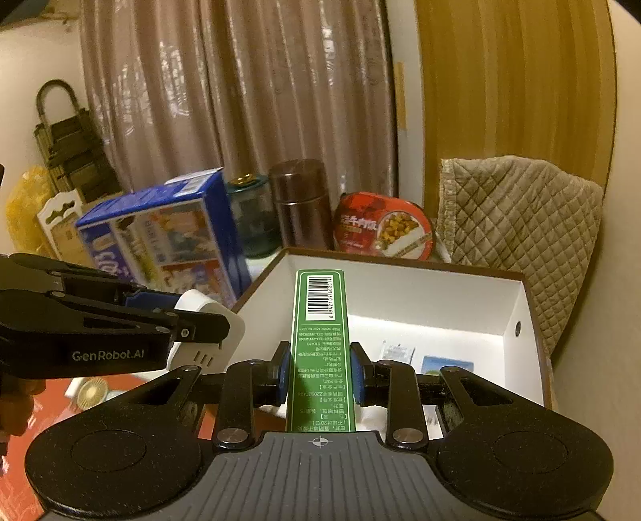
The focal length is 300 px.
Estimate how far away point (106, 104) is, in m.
1.337
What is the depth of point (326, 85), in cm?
115.1
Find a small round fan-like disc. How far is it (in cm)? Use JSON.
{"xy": [92, 395], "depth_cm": 33.7}
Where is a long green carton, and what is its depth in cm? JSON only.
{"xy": [321, 344], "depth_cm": 13.0}
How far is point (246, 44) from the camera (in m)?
1.086
